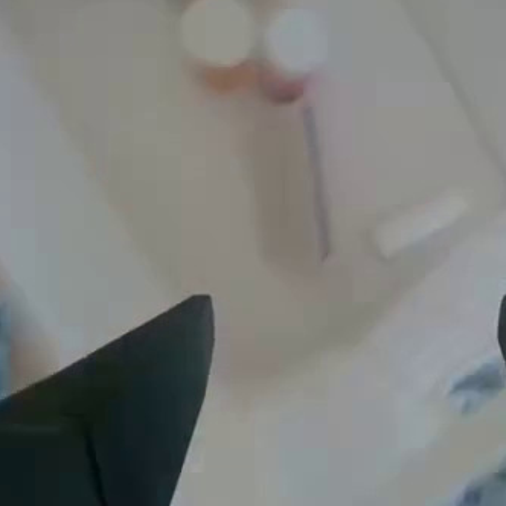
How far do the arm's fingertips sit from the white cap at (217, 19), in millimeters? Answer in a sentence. From the fingertips, the distance to the white cap at (217, 19) comes to 266 millimetres.
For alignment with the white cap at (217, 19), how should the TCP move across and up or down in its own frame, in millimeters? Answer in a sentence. In the gripper frame, pointing the fingers straight at the white cap at (217, 19) calls for a shift of 64 millimetres left and 73 millimetres up.
